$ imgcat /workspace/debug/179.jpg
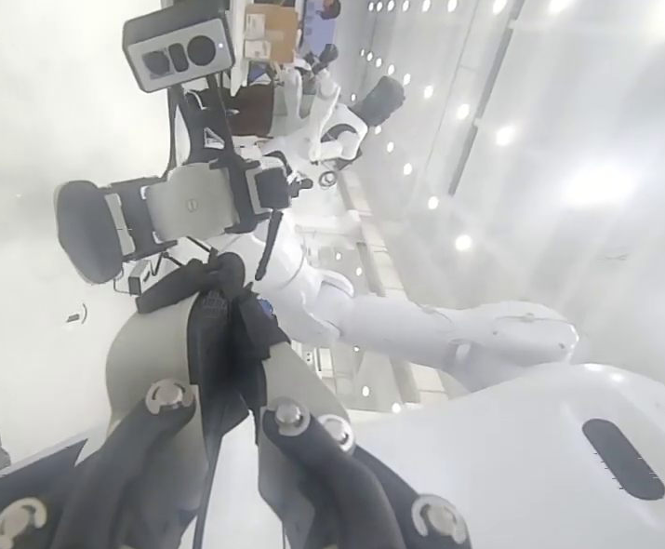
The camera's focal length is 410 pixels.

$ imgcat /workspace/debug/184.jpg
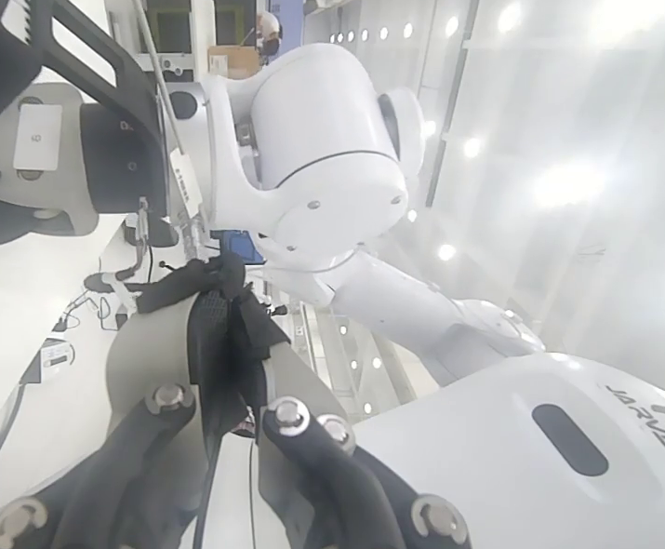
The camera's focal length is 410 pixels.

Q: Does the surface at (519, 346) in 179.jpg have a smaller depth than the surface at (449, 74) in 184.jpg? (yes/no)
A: Yes.
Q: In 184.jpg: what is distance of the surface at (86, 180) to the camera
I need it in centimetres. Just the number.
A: 18.4
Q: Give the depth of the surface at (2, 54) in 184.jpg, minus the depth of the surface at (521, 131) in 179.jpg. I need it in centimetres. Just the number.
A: -545.5
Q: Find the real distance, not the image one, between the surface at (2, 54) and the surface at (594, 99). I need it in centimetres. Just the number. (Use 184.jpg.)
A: 543.0
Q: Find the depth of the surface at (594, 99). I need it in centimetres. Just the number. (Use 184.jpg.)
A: 472.1
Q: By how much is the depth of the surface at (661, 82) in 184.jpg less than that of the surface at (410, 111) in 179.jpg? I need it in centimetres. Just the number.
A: 249.8
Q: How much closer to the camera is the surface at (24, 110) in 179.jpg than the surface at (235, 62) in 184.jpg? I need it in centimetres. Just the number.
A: 194.2
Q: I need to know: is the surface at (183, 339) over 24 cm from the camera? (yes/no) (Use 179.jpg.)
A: No.
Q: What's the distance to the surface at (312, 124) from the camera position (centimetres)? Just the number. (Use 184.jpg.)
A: 21.8
